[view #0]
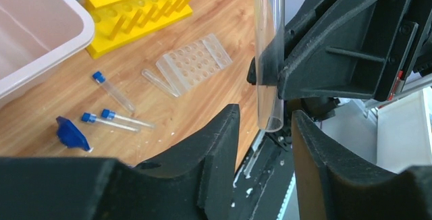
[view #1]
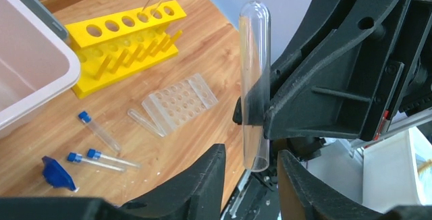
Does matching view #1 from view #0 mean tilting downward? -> No.
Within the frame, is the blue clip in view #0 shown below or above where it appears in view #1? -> Above.
